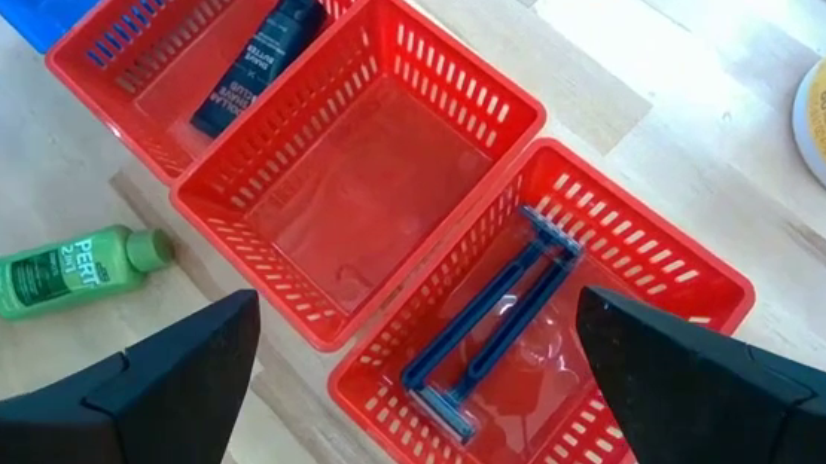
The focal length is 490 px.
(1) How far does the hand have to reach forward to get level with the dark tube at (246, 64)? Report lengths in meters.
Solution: 0.210 m
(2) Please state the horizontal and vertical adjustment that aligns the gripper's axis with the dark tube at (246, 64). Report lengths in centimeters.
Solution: Left by 9.3 cm, up by 4.9 cm
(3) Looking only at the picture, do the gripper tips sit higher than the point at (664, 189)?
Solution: No
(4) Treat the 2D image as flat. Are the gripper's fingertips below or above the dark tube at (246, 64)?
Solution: Below
